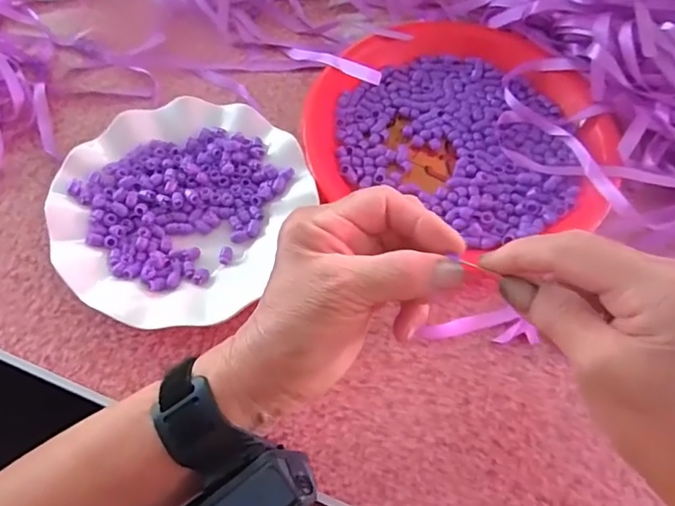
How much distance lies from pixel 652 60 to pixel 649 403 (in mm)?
306

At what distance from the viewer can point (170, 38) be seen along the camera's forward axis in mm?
472

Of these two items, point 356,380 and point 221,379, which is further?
point 356,380

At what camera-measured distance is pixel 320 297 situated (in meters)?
0.250

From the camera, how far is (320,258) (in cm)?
25.8

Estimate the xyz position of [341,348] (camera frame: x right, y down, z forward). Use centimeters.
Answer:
(0.2, 4.8, 26.8)

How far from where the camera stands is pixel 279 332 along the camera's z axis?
10.08 inches

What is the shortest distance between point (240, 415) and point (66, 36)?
1.315ft

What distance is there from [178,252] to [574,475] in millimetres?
285

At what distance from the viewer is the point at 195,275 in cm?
35.8

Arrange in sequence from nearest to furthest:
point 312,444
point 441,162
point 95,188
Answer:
point 312,444, point 95,188, point 441,162

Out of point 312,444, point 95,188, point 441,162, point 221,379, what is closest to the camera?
point 221,379

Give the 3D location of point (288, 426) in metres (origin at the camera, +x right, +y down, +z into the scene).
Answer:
(-0.030, 0.106, 0.324)

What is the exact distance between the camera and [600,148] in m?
0.417

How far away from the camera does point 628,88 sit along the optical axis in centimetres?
41.5

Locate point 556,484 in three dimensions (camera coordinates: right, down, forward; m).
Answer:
(0.128, 0.136, 0.321)

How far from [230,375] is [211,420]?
24 mm

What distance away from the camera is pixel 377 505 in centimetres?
31.1

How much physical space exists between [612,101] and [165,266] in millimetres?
357

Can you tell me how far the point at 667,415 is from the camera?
206mm

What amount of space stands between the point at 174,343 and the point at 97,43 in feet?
0.985

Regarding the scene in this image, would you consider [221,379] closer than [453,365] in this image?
Yes

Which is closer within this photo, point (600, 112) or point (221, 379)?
point (221, 379)
